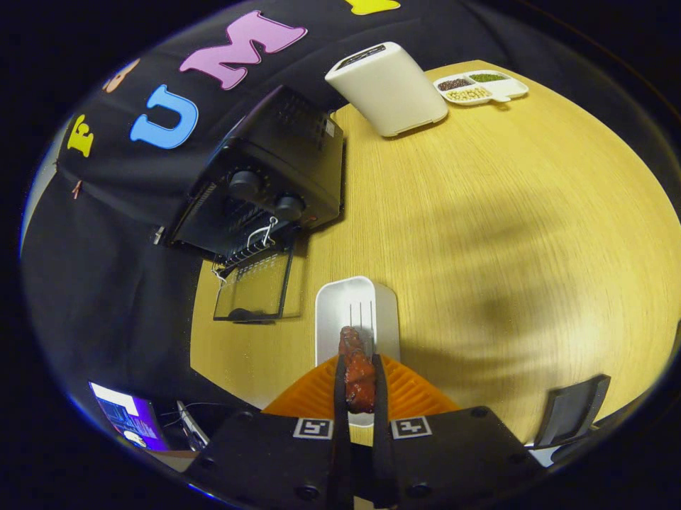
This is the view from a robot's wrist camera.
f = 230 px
### Which is farther out, pixel <501, 341> or pixel <255, 385>?
Pixel <255, 385> is farther.

### Which one's nearer, pixel <425, 128> or pixel <228, 236>?
Going with pixel <425, 128>.

### Based on this photo, what's the distance between pixel <307, 200> and pixel <501, 341>? Round it.
The distance is about 0.27 metres.

### What is the distance between the camera and pixel <307, 200>? Round it.
Estimated at 0.28 metres.

### Any idea how far pixel <228, 236> is from pixel <313, 412>? Round it.
~0.50 metres

### Is pixel <313, 412> or is pixel <501, 397> the farther one from the camera?
Pixel <501, 397>, it's more distant.

